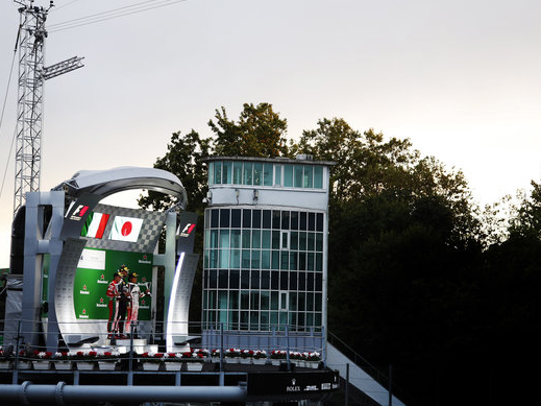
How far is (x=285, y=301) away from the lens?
1864 inches

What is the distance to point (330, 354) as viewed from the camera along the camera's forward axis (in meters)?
46.2

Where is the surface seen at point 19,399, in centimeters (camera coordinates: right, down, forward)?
(-542, 423, 2005)

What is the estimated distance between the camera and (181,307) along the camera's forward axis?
27319 millimetres

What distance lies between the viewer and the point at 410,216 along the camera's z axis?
55.9 m

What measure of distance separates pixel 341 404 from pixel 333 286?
17542mm

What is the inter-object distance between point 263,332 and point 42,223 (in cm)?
2160

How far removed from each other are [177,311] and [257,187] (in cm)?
2056

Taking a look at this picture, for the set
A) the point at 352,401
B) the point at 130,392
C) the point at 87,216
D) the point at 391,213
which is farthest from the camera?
the point at 391,213

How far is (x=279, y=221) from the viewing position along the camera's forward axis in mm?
47388

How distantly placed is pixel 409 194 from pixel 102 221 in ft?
125

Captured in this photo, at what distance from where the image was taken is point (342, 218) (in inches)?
2435

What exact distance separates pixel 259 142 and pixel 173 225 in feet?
112

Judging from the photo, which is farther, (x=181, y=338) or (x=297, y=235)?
(x=297, y=235)

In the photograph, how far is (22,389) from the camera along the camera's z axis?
1992 centimetres

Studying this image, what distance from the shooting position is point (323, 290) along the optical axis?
48237 mm

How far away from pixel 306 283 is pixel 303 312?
4.99 feet

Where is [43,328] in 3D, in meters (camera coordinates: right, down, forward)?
(-5.82, 3.20, 23.78)

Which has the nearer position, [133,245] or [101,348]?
[101,348]

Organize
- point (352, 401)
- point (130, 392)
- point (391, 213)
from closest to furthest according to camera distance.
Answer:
1. point (130, 392)
2. point (352, 401)
3. point (391, 213)

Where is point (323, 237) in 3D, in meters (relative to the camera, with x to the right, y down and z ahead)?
(2.79, 1.80, 48.33)

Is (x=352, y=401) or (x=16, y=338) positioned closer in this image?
(x=16, y=338)

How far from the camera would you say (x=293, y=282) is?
47.6 meters
